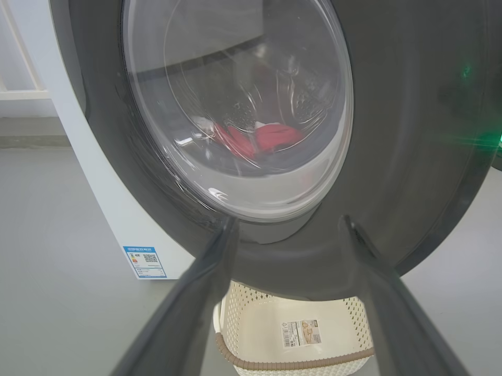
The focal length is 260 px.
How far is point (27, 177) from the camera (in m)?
0.950
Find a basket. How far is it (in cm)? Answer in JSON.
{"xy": [259, 319], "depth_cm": 53.2}
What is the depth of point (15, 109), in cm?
107.9
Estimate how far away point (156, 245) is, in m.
0.525
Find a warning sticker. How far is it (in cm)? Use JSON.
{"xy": [301, 335], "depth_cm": 50.4}
